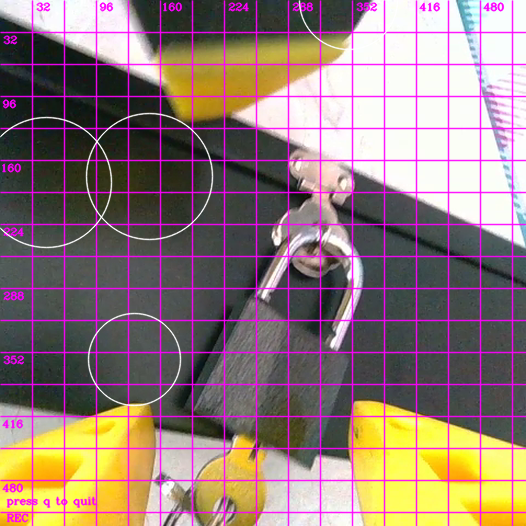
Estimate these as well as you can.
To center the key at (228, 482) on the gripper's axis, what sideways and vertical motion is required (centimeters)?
0.5 cm to the left, then 1.5 cm down

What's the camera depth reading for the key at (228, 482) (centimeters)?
9.7 cm

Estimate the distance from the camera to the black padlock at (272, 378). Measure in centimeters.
11.0 cm

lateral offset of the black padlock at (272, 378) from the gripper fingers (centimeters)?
0.5 cm to the right

